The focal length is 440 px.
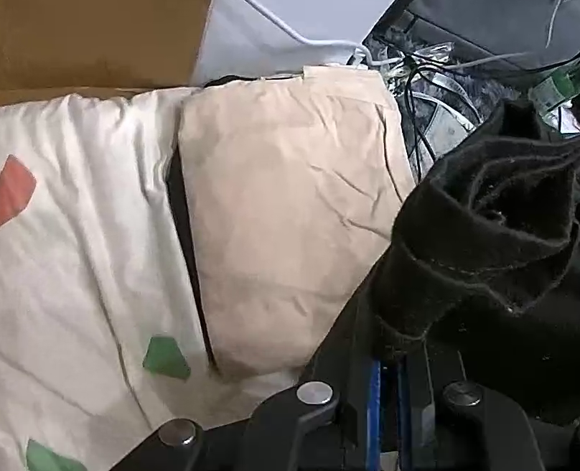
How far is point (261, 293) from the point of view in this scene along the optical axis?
0.412 m

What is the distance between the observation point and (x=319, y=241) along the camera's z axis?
43.7 cm

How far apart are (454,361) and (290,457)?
0.043 metres

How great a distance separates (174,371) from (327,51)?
0.386 metres

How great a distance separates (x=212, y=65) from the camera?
46.7 cm

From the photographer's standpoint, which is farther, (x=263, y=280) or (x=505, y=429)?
(x=263, y=280)

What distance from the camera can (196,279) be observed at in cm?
42.7

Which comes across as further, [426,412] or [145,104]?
[145,104]

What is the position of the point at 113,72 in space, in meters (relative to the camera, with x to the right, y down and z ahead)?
(-0.198, -0.167, 0.428)

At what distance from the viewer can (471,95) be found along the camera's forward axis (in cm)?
66.4

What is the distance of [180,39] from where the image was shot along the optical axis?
0.407 metres

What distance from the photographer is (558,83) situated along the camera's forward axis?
0.637 m

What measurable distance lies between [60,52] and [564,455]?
1.570ft

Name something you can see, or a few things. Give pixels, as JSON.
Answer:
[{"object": "black garment", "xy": [556, 285]}]

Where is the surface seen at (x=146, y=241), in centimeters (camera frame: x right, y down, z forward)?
(-14.4, 0.8, 42.8)

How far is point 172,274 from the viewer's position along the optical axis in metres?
0.424

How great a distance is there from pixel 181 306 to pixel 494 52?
2.055 ft
